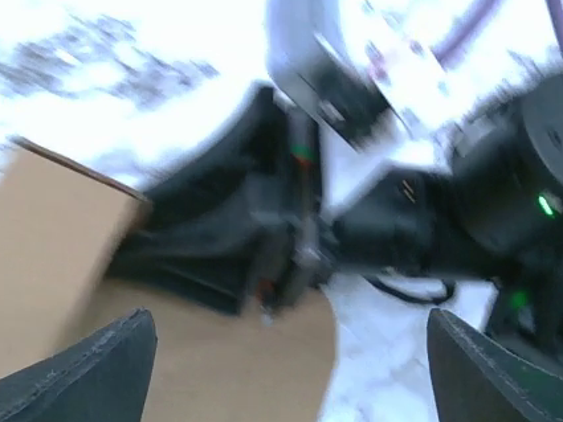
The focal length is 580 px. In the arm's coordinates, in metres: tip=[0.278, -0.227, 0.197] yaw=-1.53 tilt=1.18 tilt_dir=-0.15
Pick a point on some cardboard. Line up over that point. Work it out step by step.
Cardboard: at (20, 295)
Going straight down, the gripper lands at: (154, 364)
Error right in the picture ≈ -0.065 m
Error up in the picture ≈ 0.017 m
Picture right, in the arm's axes = (cos(yaw), sin(yaw)) = (cos(-1.53), sin(-1.53)) = (0.041, -0.999)
Picture up, in the arm's axes = (-sin(yaw), cos(yaw)) = (0.999, 0.041)
Move = error right × picture right + error up × picture up = -0.065 × (0.041, -0.999) + 0.017 × (0.999, 0.041) = (0.014, 0.066) m
Target = tip + move = (0.278, -0.227) + (0.014, 0.066) = (0.292, -0.161) m
Distance to move = √(0.014² + 0.066²) = 0.067 m
Lined up before the move (within 0.02 m)? 0.067 ≥ 0.02, so no
